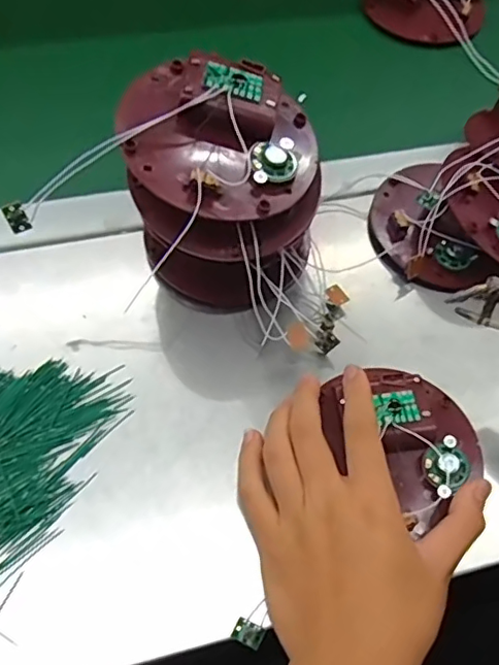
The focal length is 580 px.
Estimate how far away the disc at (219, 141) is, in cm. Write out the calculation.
Edge pixels: (116, 131), (314, 131)
True size: about 11.8 cm
Size in pixels = 314 - 116 = 198 px
Depth = focal length * true size / size in pixels = 580 * 11.8 / 198 = 34.6 cm
